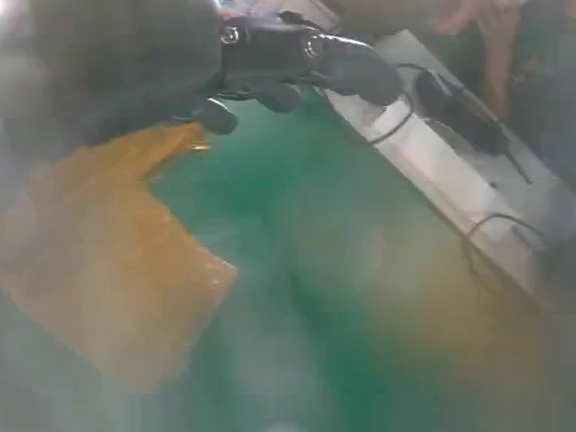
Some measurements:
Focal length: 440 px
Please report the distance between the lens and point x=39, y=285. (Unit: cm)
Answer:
25.8 cm
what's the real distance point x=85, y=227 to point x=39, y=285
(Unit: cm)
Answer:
4.9 cm
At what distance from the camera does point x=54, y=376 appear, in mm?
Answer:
237 mm
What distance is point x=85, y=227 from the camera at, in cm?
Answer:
29.3 cm
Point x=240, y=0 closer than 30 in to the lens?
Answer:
yes
